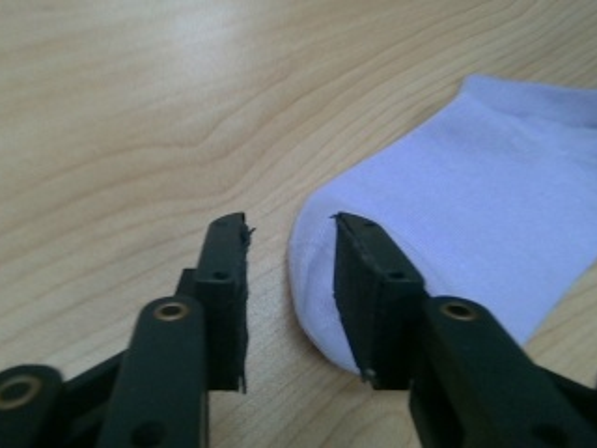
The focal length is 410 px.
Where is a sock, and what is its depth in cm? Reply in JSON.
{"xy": [504, 193], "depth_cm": 16.0}
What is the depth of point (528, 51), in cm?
21.3
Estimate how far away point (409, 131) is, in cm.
17.4
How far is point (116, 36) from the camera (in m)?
0.187
